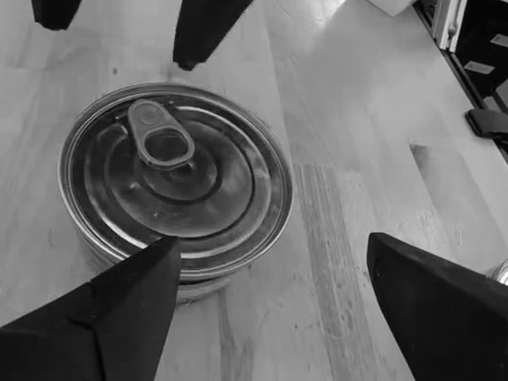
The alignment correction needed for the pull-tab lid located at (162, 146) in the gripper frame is 3.9 cm to the left and 2.2 cm up.
